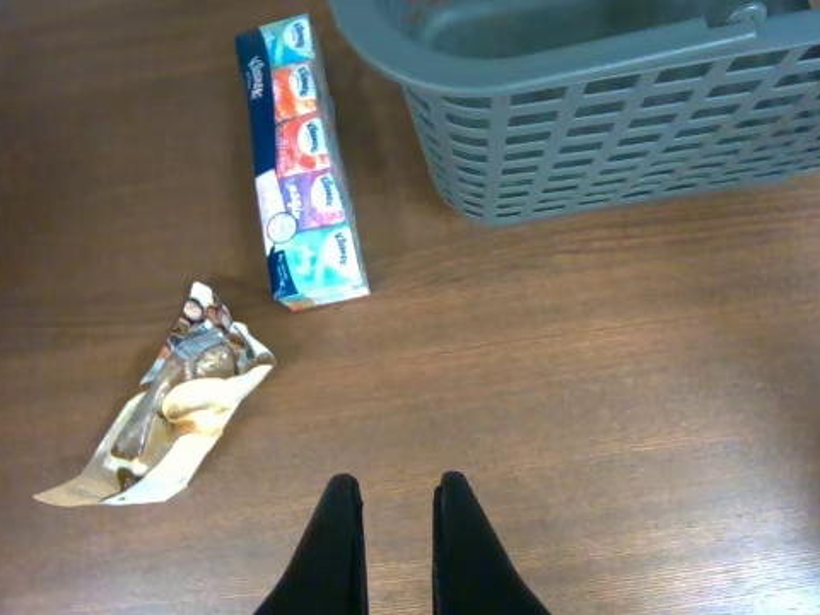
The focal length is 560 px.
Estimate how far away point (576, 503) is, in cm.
44.8
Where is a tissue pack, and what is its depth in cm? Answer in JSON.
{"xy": [303, 163], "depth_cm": 47.6}
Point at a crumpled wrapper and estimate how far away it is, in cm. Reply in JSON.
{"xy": [161, 410], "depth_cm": 44.8}
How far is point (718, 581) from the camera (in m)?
0.427
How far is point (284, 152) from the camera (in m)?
0.480
